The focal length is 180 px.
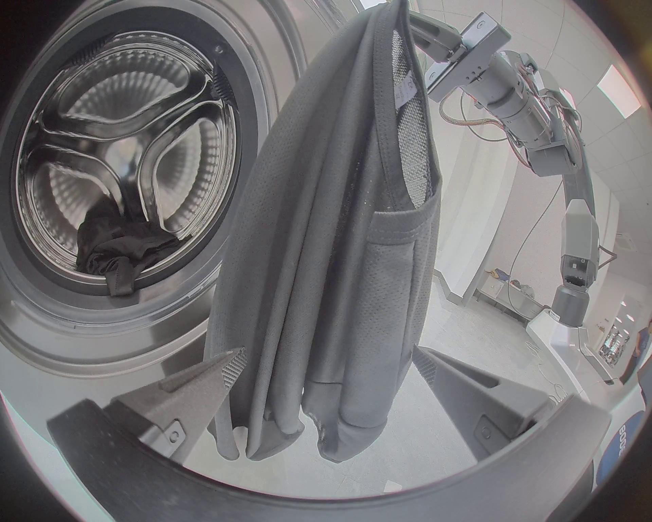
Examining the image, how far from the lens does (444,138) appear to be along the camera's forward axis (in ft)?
5.571

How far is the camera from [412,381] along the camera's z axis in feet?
1.752

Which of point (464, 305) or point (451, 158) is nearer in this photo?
point (464, 305)

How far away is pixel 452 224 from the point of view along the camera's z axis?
200.5 cm

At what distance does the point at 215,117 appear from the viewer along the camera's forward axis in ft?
1.037

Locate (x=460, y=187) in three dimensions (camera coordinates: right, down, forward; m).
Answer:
(1.724, -0.943, 1.816)

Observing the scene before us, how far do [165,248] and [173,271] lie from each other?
7.4cm

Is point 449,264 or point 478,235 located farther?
point 449,264

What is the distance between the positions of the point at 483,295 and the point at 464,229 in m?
0.994

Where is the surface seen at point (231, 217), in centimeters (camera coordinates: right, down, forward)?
(-13.0, -6.0, 22.2)

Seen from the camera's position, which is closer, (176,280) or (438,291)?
(176,280)

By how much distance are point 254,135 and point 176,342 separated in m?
0.285

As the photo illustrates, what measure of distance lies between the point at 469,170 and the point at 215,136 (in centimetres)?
262.8

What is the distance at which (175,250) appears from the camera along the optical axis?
0.234 meters

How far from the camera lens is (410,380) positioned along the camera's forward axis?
53.9cm

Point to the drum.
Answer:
(122,149)

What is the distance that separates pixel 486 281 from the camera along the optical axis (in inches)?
69.96

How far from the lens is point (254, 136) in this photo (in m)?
0.173
